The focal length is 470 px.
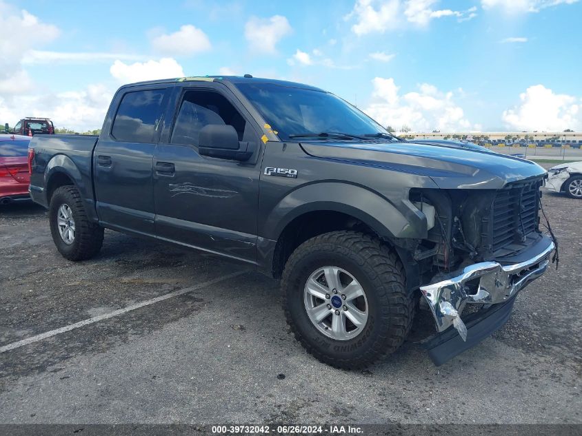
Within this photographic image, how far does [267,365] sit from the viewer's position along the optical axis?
3.21 m

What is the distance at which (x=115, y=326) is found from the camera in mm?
3817

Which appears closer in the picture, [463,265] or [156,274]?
[463,265]

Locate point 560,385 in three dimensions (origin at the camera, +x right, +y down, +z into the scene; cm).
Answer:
(173, 107, 299)

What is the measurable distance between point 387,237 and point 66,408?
2152mm

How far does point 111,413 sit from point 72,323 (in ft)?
4.84

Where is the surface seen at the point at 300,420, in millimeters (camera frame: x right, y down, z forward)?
(56, 1137, 2611)

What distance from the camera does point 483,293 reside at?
2884mm

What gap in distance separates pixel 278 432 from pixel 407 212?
144 centimetres

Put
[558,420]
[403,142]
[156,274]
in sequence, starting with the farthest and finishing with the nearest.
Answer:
[156,274]
[403,142]
[558,420]

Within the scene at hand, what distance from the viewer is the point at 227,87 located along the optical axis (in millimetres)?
3878

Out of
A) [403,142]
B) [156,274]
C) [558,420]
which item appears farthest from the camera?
[156,274]

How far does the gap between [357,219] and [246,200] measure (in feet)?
2.91

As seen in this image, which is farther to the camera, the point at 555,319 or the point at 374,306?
the point at 555,319

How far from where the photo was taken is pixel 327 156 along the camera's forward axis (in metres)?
3.23

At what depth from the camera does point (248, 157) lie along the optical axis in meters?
3.52

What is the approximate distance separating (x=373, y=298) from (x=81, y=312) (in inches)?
105

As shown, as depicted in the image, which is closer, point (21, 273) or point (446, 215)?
point (446, 215)

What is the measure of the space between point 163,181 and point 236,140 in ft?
3.54

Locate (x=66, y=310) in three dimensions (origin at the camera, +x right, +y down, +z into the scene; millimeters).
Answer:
(-2002, 824, 4151)

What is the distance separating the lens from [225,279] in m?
5.01

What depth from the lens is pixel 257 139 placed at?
140 inches

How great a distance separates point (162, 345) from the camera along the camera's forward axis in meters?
3.48
